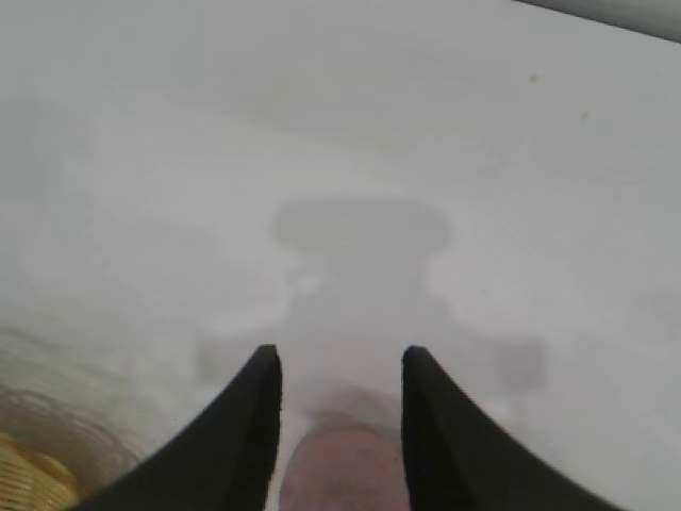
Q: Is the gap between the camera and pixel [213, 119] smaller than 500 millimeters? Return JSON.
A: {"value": true}
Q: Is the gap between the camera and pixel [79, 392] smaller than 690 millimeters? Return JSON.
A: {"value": true}
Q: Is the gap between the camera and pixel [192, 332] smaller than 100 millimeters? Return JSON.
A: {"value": false}
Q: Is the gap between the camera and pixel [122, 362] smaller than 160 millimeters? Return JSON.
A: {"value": false}
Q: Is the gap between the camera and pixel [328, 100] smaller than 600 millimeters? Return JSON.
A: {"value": true}
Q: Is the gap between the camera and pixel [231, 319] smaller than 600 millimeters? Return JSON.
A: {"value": true}
